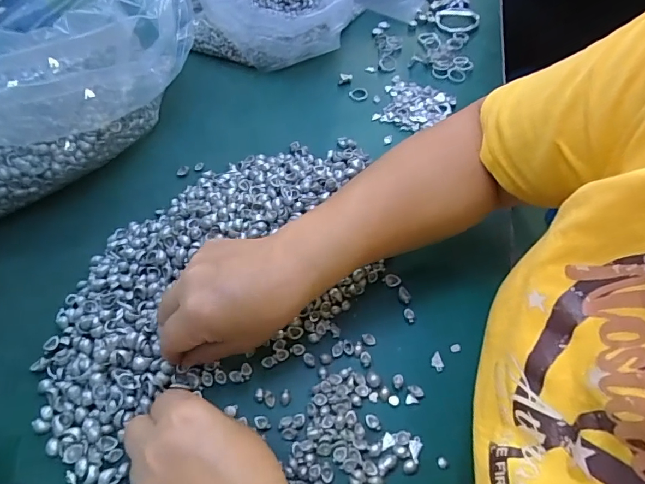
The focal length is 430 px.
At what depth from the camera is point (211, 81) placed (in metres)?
0.537

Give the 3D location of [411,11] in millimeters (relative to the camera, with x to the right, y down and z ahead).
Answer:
(125, -334, 608)

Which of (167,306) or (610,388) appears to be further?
(167,306)

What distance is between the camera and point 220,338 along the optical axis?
0.898 ft

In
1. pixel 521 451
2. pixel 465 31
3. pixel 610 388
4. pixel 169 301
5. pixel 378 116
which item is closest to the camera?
pixel 610 388

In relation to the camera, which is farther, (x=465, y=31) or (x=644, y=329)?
(x=465, y=31)

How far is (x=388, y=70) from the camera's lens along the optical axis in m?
0.548

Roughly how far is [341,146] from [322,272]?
0.209m

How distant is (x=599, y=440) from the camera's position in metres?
0.199

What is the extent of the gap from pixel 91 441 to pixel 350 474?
173 millimetres

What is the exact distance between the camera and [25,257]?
0.378 m

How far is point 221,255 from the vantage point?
0.295 m

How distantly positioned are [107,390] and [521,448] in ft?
0.840

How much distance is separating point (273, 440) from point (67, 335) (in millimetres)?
179

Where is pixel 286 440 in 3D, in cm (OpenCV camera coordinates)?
(-2.7, 13.1, 30.9)

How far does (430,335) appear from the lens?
359mm

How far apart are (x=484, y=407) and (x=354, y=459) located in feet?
0.317

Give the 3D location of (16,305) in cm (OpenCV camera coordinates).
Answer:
(-26.3, 5.3, 35.2)

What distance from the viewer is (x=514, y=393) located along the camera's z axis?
9.43 inches

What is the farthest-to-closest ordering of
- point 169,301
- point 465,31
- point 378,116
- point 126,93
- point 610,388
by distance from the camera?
point 465,31 → point 378,116 → point 126,93 → point 169,301 → point 610,388

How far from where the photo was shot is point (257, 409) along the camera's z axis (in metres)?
0.320

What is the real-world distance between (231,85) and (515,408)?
46.4cm

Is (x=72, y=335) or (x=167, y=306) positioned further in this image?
(x=72, y=335)
